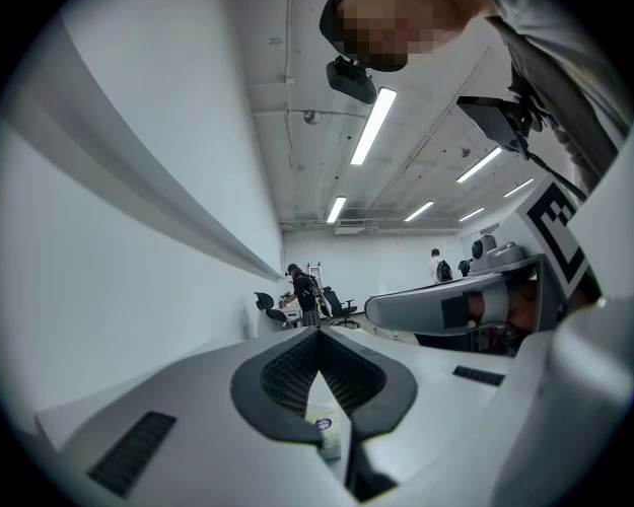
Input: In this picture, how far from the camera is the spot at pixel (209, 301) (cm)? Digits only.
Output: 91.5
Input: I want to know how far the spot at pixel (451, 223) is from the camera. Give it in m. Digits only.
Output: 5.811
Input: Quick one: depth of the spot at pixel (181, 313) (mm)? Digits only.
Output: 616
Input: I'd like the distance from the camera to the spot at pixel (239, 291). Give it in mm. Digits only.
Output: 1513
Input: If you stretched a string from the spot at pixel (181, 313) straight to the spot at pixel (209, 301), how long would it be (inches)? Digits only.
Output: 11.9
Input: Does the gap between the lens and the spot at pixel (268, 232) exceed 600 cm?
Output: Nope
